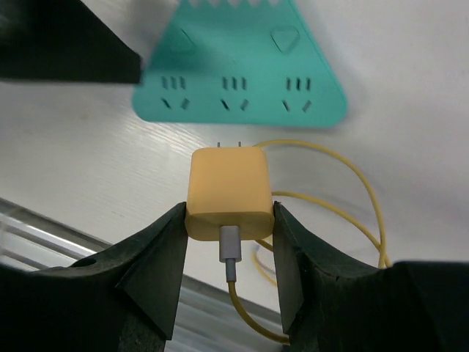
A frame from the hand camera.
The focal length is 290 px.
Using the wrist camera's axes, express the position of the yellow plug at (x=229, y=194) relative to the teal triangular power strip at (x=245, y=64) as left/right, up/down and forward/back distances.
Answer: Left: 0.008 meters, down: 0.080 meters, back: 0.049 meters
is a 0.07 meters opening between the fingers wide enough for the yellow plug at (x=229, y=194)? Return a boolean.
Answer: True
